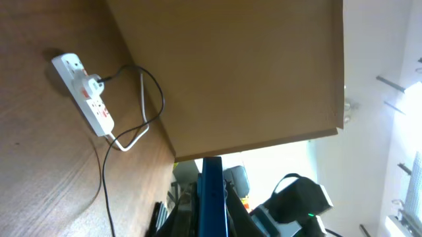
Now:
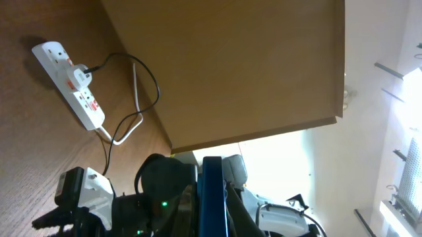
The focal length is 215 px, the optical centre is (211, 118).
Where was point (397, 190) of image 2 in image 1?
[403, 205]
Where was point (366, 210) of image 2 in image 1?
[372, 225]
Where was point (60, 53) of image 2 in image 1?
[76, 64]
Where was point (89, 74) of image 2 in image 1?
[101, 84]
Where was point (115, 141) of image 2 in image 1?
[122, 148]
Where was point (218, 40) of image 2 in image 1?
[223, 53]
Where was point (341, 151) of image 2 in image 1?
[344, 164]
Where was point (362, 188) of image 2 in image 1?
[367, 202]
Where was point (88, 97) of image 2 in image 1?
[100, 105]
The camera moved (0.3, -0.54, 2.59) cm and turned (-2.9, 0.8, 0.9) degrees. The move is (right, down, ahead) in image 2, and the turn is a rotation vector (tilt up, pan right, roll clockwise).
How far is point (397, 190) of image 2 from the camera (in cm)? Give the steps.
In image 1: (403, 205)
Lens distortion: small
Without the rotation = (403, 205) rotated by (2.9, -0.8, -0.9) degrees = (395, 189)
Disparity in x = 395 - 397 = -2 px, too small to triangulate
Estimated depth ≈ 267.8 cm
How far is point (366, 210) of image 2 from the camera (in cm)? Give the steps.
In image 1: (372, 225)
Lens distortion: small
Without the rotation = (372, 225) rotated by (2.9, -0.8, -0.9) degrees = (365, 208)
Disparity in y = 208 - 210 = -2 px, too small to triangulate
Estimated depth ≈ 352.6 cm
